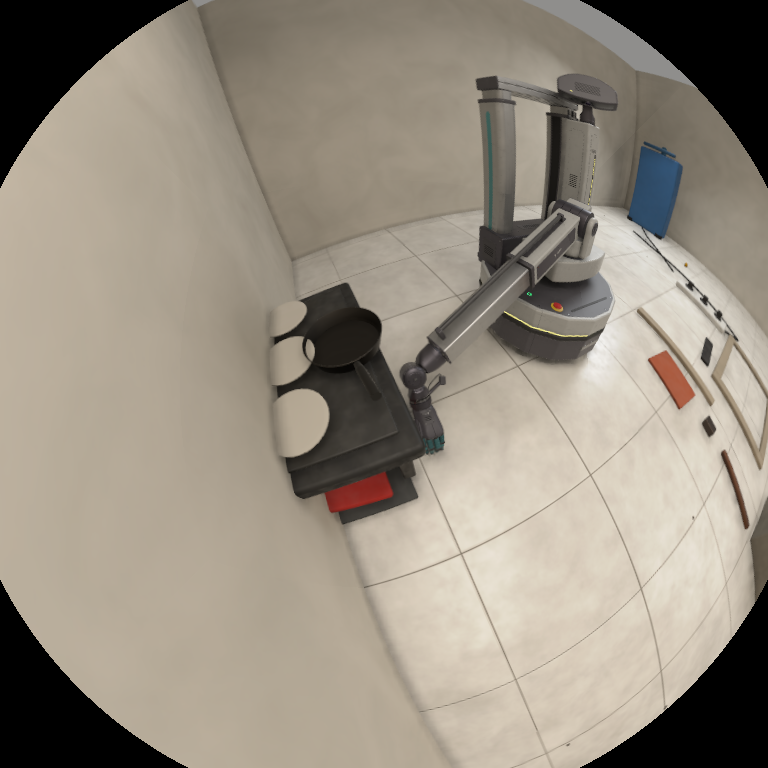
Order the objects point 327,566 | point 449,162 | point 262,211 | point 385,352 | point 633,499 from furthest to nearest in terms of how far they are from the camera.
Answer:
point 449,162
point 262,211
point 385,352
point 633,499
point 327,566

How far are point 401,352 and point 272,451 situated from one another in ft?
2.308

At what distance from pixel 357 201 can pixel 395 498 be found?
194.1 cm

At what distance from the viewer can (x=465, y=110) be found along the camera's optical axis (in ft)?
3.690

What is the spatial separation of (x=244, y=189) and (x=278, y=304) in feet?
2.125

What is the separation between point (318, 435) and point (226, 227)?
66.6 cm

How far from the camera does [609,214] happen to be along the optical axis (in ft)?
6.059

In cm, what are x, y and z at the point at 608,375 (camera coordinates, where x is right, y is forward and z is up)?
(95.0, 81.1, 3.6)

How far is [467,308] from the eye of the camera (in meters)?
0.662

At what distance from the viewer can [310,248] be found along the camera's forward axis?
179.3 cm

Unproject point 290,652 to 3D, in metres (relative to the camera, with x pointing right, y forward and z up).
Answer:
(-0.126, 0.198, -0.362)

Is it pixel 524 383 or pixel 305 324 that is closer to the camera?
pixel 305 324

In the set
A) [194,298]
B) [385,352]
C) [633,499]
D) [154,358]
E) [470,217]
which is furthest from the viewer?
[470,217]

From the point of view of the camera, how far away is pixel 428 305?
120.7 cm

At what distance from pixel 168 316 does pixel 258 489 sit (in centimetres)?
30.6

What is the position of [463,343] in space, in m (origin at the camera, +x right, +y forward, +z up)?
(0.215, 0.675, 0.110)

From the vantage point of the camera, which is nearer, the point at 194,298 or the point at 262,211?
the point at 194,298

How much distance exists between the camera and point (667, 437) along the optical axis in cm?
58.8

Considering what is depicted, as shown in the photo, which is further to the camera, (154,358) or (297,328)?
(297,328)

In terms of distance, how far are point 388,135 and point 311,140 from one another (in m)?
0.543

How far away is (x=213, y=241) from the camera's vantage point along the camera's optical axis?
0.474 m

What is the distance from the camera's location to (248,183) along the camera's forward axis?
970 mm

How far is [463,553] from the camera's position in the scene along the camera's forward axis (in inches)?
23.91
